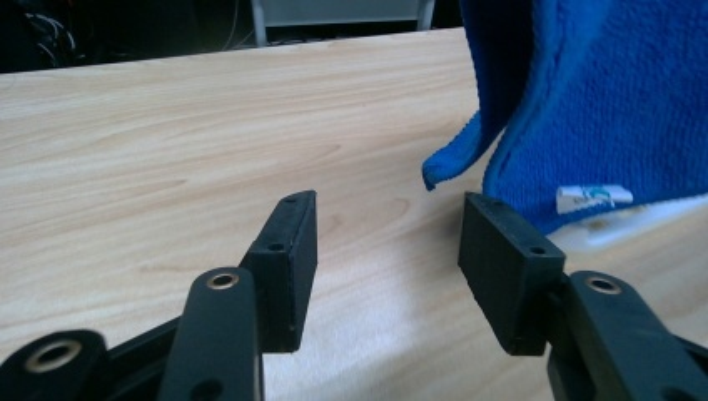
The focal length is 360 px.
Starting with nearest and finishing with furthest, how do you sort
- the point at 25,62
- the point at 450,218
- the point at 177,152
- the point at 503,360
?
the point at 503,360 < the point at 450,218 < the point at 177,152 < the point at 25,62

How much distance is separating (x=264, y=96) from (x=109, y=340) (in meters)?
0.20

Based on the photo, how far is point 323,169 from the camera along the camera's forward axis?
0.748ft

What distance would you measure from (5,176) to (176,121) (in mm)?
99

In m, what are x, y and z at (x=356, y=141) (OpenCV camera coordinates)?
(0.001, -0.041, 0.251)

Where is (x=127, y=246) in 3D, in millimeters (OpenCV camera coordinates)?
(-112, 23, 178)

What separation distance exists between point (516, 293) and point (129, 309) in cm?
15.6

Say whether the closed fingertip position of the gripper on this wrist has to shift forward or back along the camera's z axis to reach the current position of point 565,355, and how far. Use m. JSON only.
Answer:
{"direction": "back", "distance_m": 0.047}

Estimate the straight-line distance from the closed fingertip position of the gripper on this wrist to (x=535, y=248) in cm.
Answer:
4.8

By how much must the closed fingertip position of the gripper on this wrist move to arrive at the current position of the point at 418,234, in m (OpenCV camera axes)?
(0.025, 0.011, 0.081)

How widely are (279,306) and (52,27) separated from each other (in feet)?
5.37

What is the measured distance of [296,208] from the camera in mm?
93

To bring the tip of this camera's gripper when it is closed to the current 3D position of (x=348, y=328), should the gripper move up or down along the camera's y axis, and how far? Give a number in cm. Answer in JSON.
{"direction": "down", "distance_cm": 4.7}

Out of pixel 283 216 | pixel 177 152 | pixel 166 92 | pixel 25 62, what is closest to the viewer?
pixel 283 216

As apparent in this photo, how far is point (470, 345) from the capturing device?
152 millimetres

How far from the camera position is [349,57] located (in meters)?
0.35

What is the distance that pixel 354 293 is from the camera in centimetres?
16.7

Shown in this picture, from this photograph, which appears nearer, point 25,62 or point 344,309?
point 344,309

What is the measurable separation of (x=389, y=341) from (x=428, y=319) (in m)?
0.02

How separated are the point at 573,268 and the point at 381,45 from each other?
28.7 cm

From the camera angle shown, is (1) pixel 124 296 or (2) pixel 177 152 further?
(2) pixel 177 152

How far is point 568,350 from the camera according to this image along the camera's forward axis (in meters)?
0.07

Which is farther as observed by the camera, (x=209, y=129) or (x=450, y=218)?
(x=209, y=129)

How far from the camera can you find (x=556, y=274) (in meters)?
0.07

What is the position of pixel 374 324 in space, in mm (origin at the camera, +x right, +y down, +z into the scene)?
(9, 54, 157)

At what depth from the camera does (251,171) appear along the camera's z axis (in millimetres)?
223

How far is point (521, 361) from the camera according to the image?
148 mm
